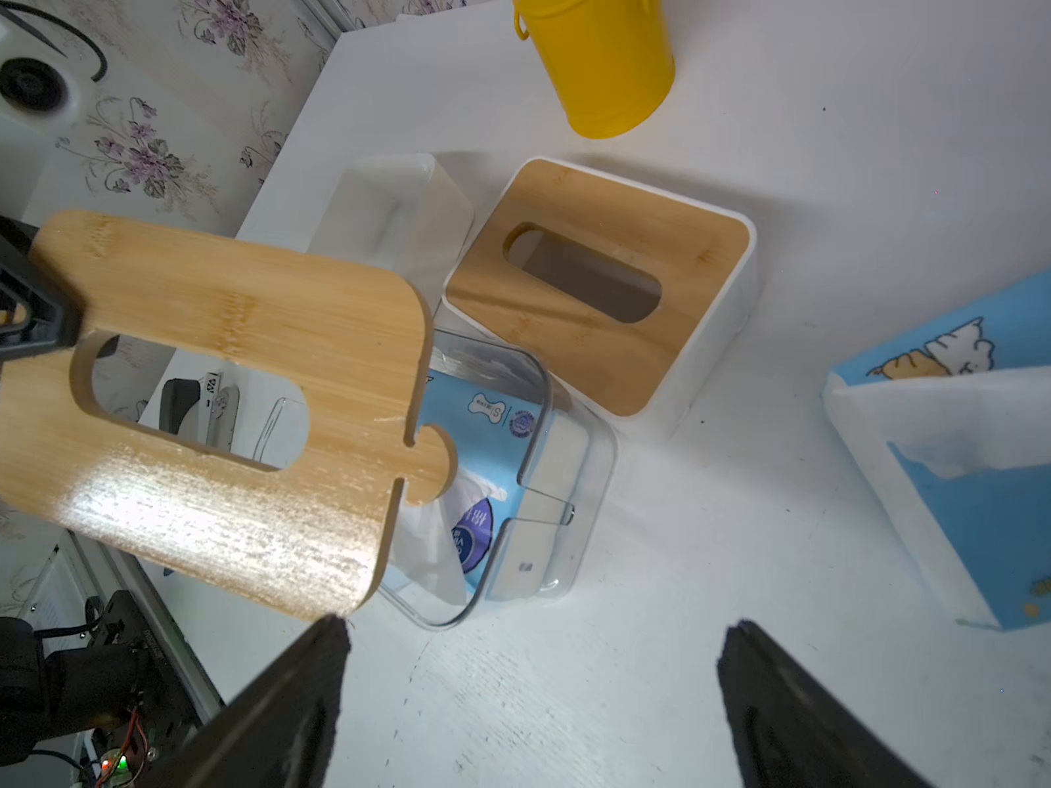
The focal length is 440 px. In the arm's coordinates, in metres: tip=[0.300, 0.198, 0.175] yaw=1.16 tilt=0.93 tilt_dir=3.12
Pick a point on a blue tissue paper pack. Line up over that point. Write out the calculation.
Blue tissue paper pack: at (491, 436)
Where the gripper would land: (671, 605)
Gap right in the image ≈ -0.074 m
Gap up in the image ≈ 0.080 m
Image right, in the arm's axes = (cos(yaw), sin(yaw)) = (cos(1.16), sin(1.16)) = (0.399, 0.917)
Image up, in the arm's axes = (-sin(yaw), cos(yaw)) = (-0.917, 0.399)
Move = gap right · image right + gap up · image up = -0.074 · (0.399, 0.917) + 0.080 · (-0.917, 0.399) = (-0.103, -0.036) m
Goal = tip + move = (0.300, 0.198) + (-0.103, -0.036) = (0.197, 0.162) m
Distance to move = √((-0.103)² + (-0.036)²) = 0.109 m
Lined up before moving (within 0.02 m)? 0.109 ≥ 0.02, so no
